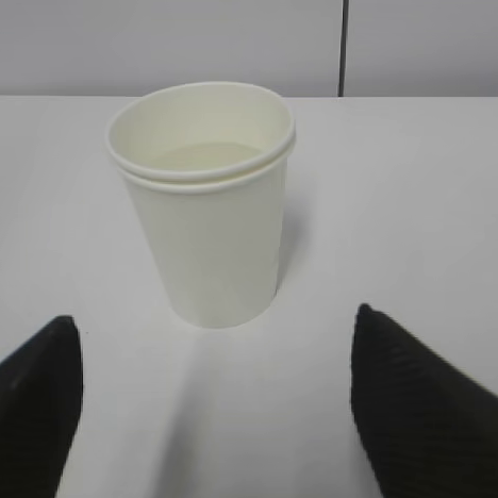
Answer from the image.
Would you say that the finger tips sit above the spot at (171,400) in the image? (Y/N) Y
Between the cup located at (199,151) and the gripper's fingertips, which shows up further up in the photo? the cup located at (199,151)
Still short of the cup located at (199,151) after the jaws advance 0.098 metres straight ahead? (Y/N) Y
